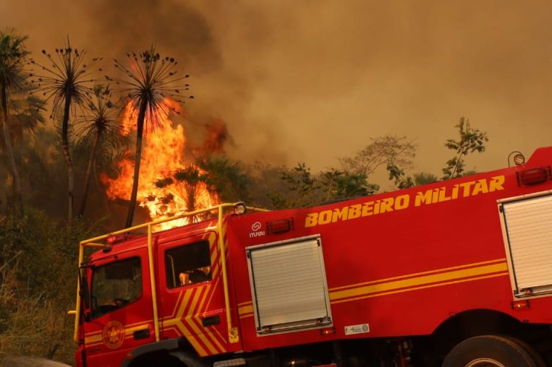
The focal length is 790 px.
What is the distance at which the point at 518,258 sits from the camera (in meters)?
8.32

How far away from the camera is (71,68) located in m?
31.8

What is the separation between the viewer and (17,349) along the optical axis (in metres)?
12.6

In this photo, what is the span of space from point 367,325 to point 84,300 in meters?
4.26

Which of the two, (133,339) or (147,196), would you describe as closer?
(133,339)

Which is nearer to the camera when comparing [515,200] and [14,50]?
[515,200]

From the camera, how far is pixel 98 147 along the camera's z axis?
4631 centimetres

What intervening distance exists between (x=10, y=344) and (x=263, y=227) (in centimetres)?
501

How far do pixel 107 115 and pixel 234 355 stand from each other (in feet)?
91.0

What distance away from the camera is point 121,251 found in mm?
10931

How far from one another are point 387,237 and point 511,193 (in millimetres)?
1457

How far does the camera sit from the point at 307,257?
374 inches

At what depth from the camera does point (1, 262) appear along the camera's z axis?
66.0ft

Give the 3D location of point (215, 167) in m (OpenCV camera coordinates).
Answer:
(-3.17, -0.81, 41.21)

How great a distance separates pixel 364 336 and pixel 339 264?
0.89 meters

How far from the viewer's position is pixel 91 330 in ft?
36.0

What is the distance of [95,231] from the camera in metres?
28.9

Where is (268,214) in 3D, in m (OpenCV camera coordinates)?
(-0.09, 0.39, 9.83)

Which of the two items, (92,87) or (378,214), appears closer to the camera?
(378,214)

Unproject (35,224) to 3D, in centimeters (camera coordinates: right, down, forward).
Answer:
(-863, 146, 2806)

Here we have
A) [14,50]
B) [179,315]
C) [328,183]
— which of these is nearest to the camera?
[179,315]

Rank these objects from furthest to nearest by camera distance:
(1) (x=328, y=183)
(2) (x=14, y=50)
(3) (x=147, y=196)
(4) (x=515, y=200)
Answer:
(3) (x=147, y=196) → (2) (x=14, y=50) → (1) (x=328, y=183) → (4) (x=515, y=200)

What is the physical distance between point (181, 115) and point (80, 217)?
45.7ft
